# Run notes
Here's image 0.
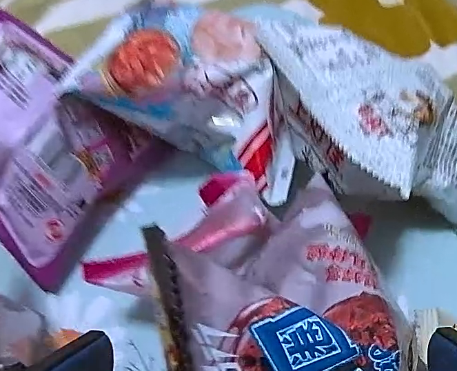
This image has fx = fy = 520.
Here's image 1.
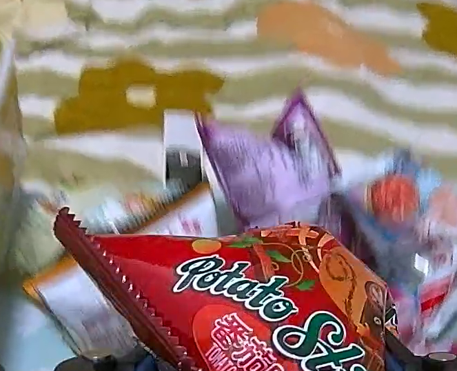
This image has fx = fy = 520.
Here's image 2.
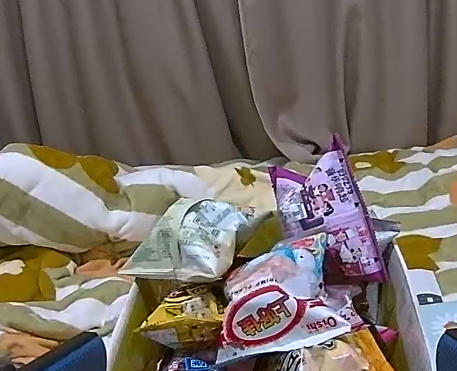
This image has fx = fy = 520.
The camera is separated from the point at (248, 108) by 159.4 cm.
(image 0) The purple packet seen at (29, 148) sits 22.2 cm from the camera.
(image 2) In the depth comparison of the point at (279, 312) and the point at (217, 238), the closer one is the point at (279, 312).
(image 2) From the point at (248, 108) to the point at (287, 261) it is 121.0 cm.
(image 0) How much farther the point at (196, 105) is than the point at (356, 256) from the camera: 8.9 cm.
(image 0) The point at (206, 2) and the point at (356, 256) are 60.4 cm apart.
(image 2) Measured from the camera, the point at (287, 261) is 42.3 cm away.
